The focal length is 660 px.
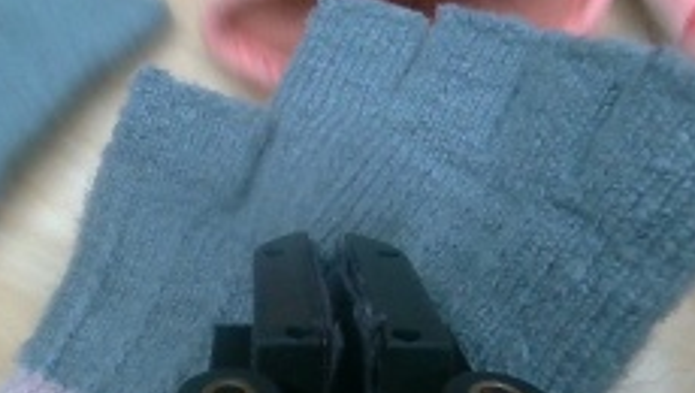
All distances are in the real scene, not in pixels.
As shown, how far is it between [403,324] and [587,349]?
0.126ft

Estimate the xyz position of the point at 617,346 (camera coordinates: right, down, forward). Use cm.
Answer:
(4.0, 2.3, 10.3)

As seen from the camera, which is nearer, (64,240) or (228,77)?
(64,240)

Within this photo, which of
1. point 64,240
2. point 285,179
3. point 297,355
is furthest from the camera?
point 64,240

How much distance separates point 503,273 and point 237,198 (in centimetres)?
5.9

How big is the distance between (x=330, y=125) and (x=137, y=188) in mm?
47

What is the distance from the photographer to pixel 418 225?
0.126 m

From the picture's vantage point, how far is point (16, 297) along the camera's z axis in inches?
6.05

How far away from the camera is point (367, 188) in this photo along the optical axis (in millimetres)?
135

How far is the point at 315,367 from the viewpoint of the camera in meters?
0.076

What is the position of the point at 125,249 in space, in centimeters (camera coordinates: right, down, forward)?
(-4.8, 1.1, 13.8)

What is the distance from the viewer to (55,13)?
192 millimetres

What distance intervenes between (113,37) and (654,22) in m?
0.165

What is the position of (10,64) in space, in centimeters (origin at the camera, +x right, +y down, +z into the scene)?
(-9.4, -3.7, 17.6)

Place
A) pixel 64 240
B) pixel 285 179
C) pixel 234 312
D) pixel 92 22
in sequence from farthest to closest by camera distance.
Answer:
pixel 92 22 → pixel 64 240 → pixel 285 179 → pixel 234 312

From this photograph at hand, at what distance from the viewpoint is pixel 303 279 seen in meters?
0.092

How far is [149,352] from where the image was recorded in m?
0.121

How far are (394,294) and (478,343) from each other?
0.027m

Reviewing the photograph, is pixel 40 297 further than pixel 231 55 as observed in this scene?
No

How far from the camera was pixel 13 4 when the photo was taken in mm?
193

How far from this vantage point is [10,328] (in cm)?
14.9

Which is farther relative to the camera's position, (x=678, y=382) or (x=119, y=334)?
(x=678, y=382)
